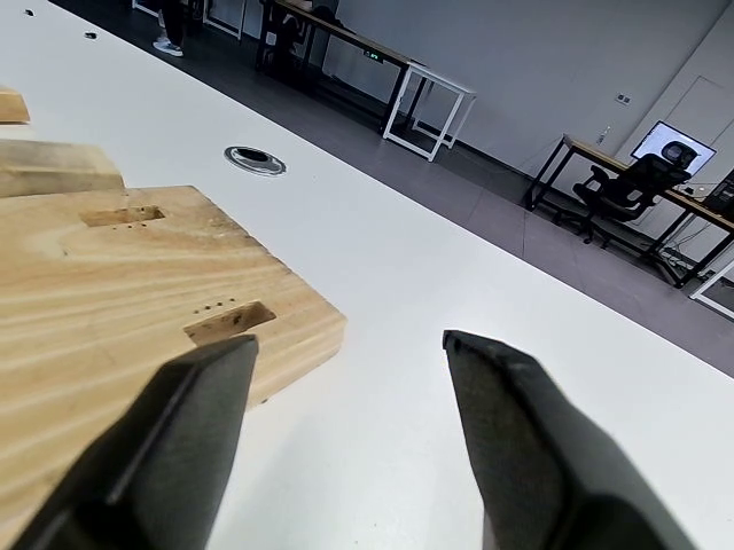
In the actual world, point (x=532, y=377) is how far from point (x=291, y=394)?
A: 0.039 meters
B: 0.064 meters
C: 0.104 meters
C: 0.104 meters
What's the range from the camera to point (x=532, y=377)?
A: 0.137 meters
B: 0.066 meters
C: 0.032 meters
B: 0.066 meters
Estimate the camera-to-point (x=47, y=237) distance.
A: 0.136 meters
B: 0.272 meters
A: 0.136 meters
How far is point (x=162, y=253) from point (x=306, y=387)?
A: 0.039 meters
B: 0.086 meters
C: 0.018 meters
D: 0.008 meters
B: 0.086 meters
